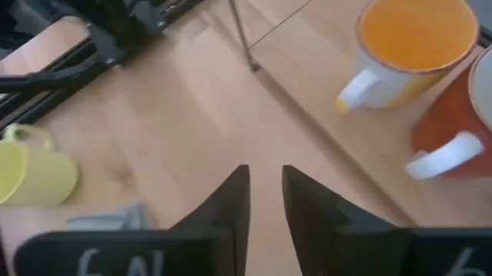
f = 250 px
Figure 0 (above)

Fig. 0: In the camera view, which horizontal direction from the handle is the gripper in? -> left
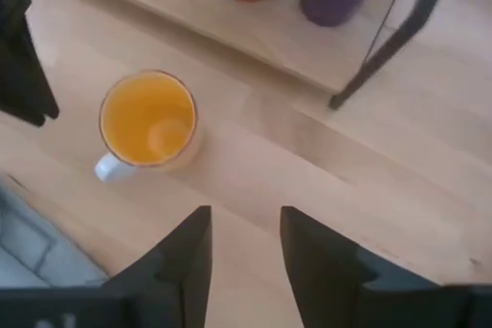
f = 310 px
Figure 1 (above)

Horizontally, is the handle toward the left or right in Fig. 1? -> left
